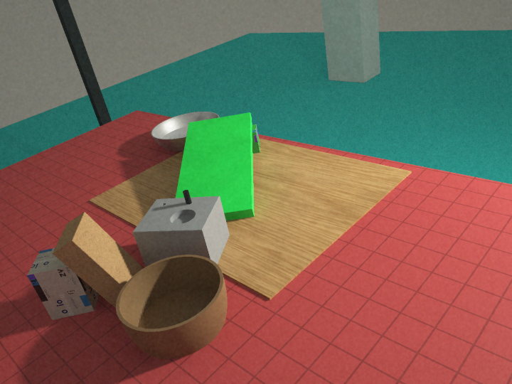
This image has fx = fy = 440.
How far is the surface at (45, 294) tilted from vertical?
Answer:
approximately 0 degrees
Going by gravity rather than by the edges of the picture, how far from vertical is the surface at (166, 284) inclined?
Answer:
approximately 11 degrees
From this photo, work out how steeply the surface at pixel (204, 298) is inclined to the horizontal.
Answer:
approximately 0 degrees
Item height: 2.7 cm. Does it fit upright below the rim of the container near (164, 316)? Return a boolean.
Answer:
true
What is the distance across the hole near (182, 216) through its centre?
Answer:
approximately 3.1 cm
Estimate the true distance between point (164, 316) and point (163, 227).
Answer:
approximately 10.3 cm
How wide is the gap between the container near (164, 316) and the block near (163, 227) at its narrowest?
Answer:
approximately 2.0 cm
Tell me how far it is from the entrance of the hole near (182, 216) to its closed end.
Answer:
approximately 0.8 cm
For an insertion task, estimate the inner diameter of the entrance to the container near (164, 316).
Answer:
approximately 10.4 cm
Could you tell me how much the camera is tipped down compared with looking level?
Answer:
approximately 29 degrees
